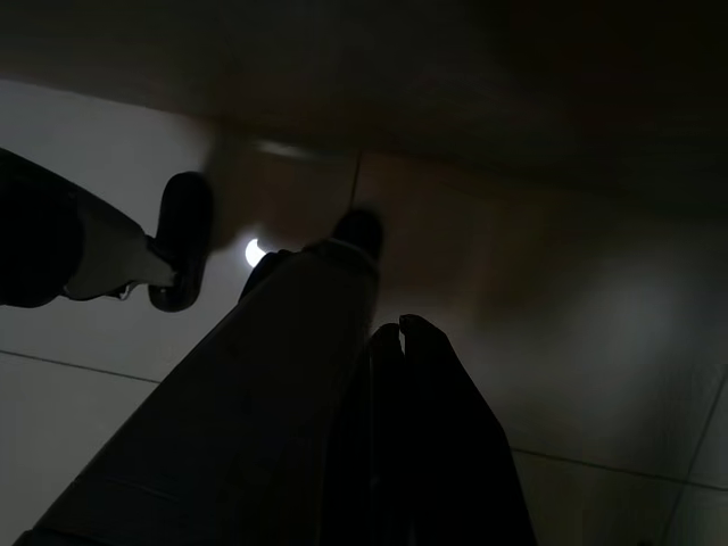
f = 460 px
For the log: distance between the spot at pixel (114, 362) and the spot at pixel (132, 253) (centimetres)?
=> approx. 28.6 cm
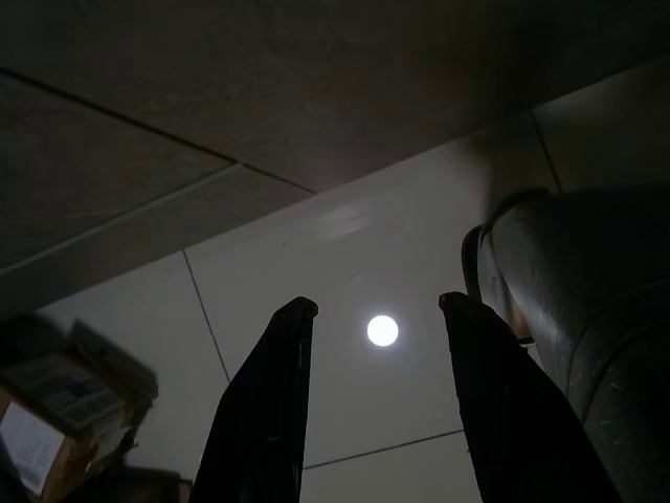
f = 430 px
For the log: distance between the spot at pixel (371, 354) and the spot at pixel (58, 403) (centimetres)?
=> approx. 46.2 cm
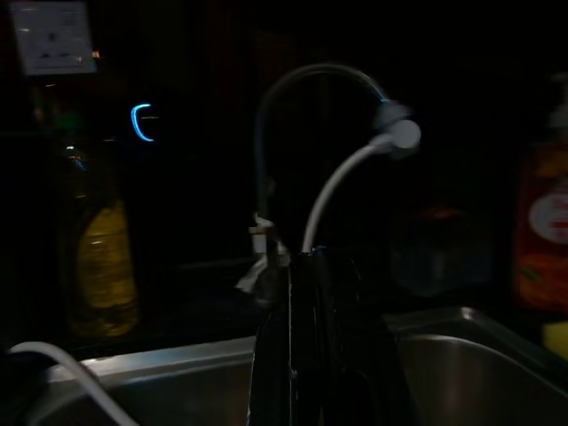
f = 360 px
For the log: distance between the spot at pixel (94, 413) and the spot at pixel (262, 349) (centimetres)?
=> approx. 38.6 cm
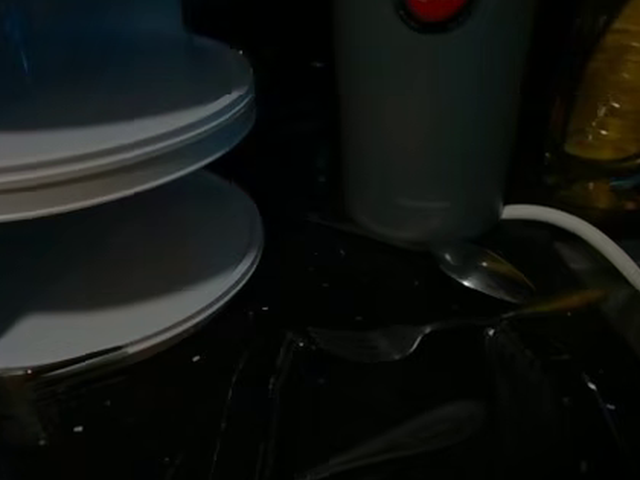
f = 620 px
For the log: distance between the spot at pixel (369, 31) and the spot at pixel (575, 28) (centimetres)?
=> approx. 15.9 cm
